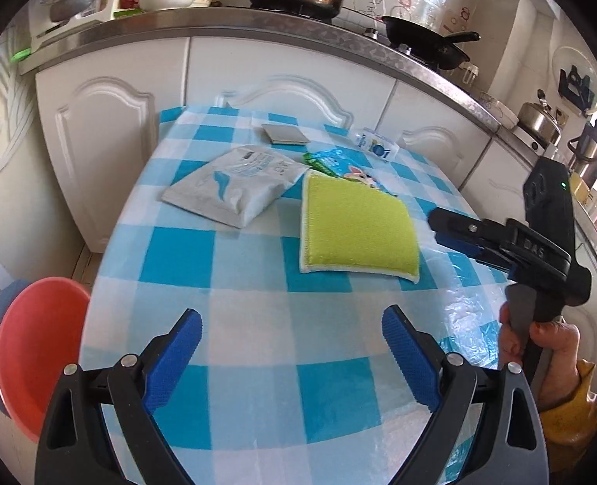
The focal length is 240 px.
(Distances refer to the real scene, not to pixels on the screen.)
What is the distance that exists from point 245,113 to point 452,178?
633 millimetres

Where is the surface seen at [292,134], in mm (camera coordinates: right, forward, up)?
(-9, 348, 170)

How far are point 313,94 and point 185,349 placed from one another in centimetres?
46.6

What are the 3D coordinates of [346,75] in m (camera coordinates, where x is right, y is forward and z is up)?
(0.096, 0.374, 0.326)

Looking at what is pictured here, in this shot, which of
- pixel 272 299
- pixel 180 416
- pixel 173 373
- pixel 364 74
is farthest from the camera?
pixel 364 74

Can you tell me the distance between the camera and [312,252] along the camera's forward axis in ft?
0.616

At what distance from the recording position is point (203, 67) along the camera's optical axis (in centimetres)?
31.7

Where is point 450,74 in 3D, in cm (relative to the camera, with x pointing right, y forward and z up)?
(65.9, 67.1, 72.0)

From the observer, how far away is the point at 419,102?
1.399 ft

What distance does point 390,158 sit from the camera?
390mm

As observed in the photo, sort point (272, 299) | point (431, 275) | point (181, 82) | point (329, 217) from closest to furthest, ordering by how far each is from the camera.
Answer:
point (272, 299)
point (329, 217)
point (431, 275)
point (181, 82)

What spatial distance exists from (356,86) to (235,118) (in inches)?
9.87

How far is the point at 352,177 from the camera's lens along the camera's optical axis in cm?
29.3

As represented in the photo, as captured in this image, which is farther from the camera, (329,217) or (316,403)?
(329,217)

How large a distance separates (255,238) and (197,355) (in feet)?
0.354

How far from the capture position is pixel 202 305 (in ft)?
0.489

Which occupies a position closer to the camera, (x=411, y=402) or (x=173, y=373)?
(x=173, y=373)

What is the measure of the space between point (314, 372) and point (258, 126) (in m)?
0.361

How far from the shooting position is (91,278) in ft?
2.034

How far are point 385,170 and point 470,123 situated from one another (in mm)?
396

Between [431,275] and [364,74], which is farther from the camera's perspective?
[364,74]

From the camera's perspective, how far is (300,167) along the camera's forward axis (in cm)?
26.7

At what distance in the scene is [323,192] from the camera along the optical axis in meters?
0.207
